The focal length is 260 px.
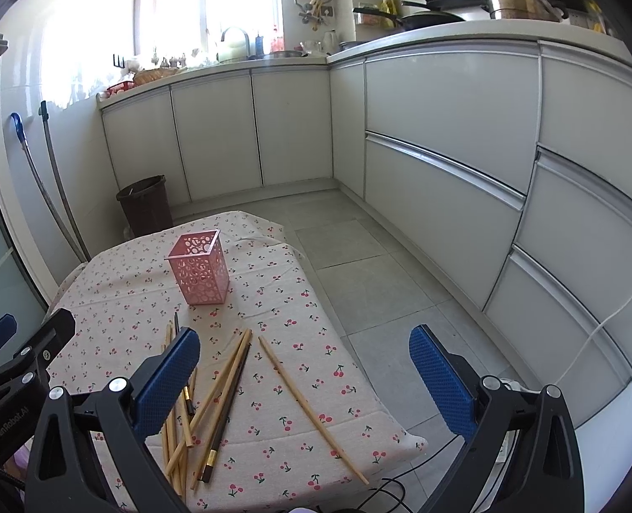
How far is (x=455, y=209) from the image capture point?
0.610m

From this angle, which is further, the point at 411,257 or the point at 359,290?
the point at 411,257

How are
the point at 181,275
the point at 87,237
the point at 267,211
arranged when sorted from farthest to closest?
the point at 267,211
the point at 87,237
the point at 181,275

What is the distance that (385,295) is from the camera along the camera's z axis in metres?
0.777

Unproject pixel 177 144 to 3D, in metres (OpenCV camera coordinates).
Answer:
(-0.683, -0.563, 1.067)

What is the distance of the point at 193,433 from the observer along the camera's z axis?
0.723ft

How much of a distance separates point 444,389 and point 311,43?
187.4 centimetres

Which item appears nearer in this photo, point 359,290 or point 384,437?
point 384,437

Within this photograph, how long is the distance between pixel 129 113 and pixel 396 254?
1412mm

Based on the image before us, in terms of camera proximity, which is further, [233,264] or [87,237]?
[87,237]

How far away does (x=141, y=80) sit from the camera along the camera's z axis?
0.872 metres

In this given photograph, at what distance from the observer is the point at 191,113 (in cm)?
100.8

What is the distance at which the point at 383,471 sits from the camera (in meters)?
0.200

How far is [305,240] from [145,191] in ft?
2.375

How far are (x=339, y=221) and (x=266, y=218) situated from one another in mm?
350

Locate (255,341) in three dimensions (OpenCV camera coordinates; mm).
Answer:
(-84, 120, 342)

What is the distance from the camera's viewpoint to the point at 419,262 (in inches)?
35.82

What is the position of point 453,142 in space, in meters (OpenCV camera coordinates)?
(0.354, -0.289, 0.545)

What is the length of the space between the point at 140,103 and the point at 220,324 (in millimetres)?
1220

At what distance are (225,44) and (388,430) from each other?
1908mm

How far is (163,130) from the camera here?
1000 mm

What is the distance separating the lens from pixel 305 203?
4.443 ft

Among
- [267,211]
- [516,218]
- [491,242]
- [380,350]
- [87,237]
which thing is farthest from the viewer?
[267,211]
